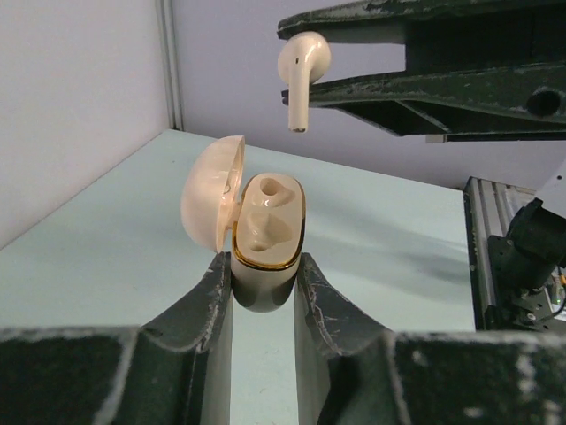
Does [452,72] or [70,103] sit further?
[70,103]

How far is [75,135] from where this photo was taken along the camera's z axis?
0.688 metres

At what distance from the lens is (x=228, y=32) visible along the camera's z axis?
0.844 m

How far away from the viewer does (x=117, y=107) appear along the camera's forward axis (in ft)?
2.558

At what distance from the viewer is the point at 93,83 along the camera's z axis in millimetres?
704

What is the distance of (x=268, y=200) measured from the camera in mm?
136

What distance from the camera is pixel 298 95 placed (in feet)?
0.382

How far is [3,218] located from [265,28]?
24.26 inches

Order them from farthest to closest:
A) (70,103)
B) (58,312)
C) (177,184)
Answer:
1. (177,184)
2. (70,103)
3. (58,312)

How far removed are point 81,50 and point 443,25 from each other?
71.4cm

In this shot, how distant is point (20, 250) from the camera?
581mm

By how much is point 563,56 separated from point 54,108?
0.709 m

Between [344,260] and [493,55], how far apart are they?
49.7 cm

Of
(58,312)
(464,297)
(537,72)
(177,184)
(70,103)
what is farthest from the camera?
(177,184)

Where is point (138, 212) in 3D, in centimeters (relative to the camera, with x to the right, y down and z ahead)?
(-26.0, 0.1, 67.5)

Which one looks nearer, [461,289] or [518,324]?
[518,324]

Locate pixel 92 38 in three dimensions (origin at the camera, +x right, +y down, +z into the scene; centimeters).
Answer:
(-34.8, -31.7, 68.0)

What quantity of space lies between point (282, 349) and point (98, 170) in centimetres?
53.6

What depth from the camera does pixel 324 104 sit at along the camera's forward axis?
0.415ft

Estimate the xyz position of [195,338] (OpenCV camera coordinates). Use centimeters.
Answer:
(-1.7, 2.5, 7.4)

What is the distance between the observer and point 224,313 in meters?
0.090

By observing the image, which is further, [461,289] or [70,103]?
[70,103]

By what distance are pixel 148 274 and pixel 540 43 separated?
540mm
